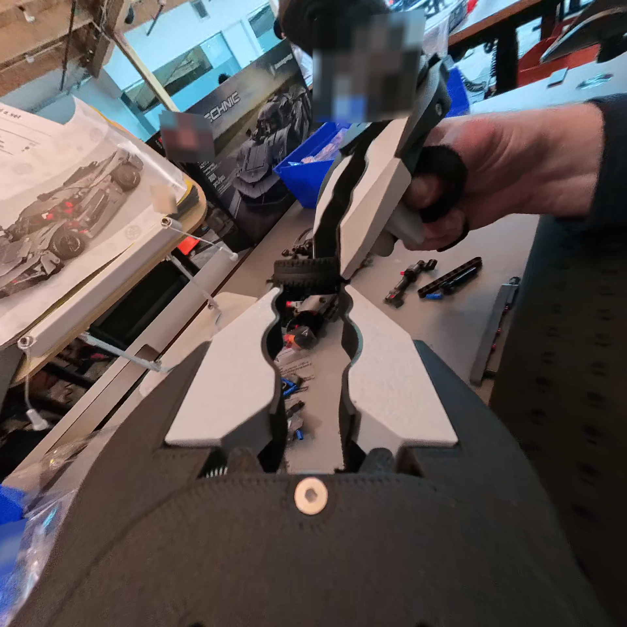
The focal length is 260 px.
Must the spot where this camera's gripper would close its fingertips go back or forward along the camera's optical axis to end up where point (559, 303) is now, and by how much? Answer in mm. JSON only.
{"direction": "forward", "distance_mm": 43}

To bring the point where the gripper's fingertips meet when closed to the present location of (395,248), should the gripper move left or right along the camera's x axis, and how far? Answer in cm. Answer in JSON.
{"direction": "right", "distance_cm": 11.3}

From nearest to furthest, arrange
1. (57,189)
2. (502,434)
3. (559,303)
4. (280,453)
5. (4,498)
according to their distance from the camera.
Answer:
(502,434)
(559,303)
(280,453)
(57,189)
(4,498)

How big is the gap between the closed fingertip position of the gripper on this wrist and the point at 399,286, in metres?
0.178

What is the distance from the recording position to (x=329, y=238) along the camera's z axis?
0.152m

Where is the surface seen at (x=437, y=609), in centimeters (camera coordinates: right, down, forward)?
(1.8, 4.2, 3.7)

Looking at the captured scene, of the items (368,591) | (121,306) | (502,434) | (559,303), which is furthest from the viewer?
(121,306)

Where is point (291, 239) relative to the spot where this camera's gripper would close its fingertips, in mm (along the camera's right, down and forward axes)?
(-46, -135, 385)

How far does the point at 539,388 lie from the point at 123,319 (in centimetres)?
143.4

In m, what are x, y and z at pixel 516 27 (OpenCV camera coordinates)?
(0.854, -1.205, 1.109)

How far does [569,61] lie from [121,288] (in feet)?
7.511

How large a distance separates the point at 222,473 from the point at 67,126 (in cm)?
50.7

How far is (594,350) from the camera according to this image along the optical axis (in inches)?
6.59

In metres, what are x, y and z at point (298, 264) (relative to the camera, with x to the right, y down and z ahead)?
(-0.008, -0.025, 0.135)

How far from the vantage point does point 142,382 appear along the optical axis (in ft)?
1.511

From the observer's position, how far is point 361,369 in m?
0.081

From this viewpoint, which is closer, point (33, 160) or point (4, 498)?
point (33, 160)

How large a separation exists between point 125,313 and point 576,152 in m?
1.455

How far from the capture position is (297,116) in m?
0.633

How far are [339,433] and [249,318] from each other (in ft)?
0.578

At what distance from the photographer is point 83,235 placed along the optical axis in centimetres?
30.8

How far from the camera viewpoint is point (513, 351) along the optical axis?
7.61 inches

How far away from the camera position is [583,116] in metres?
0.171

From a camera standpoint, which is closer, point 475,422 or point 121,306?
point 475,422

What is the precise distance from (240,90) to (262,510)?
2.280 ft

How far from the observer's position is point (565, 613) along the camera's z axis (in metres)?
0.038

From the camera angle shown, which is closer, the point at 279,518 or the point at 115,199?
the point at 279,518
